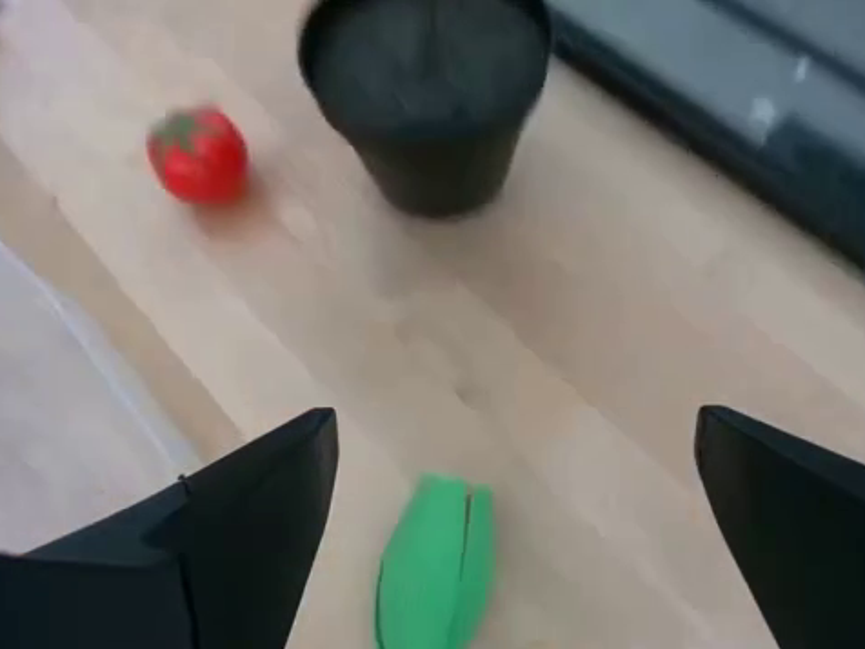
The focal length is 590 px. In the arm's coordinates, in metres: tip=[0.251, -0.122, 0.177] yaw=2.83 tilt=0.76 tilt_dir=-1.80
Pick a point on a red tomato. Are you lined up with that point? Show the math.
Red tomato: at (195, 144)
Spot straight below the gripper: (511, 520)
Gap right in the image ~ -0.165 m
Gap up in the image ~ 0.190 m
Image right, in the arm's axes = (cos(yaw), sin(yaw)) = (cos(2.83), sin(2.83)) = (-0.952, 0.307)
Image up, in the arm's axes = (-sin(yaw), cos(yaw)) = (-0.307, -0.952)
Move = gap right * image right + gap up * image up = -0.165 * (-0.952, 0.307) + 0.190 * (-0.307, -0.952) = (0.099, -0.232) m
New position = tip + move = (0.251, -0.122) + (0.099, -0.232) = (0.350, -0.354) m
Length of the move = sqrt(0.099**2 + (-0.232)**2) = 0.252 m
Lined up (within 0.02 m)? 0.252 >= 0.02, so no
